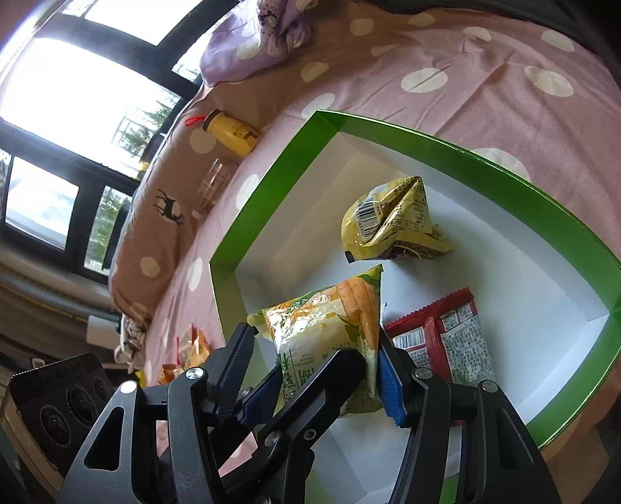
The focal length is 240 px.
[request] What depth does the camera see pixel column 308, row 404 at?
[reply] About 8.0 centimetres.
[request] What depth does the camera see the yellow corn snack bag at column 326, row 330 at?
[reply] About 10.2 centimetres.
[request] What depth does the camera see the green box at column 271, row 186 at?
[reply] About 23.1 centimetres.
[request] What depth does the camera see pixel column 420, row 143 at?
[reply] About 11.7 centimetres.
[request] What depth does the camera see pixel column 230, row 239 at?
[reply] About 24.8 centimetres.
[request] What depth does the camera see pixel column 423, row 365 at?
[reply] About 11.9 centimetres.
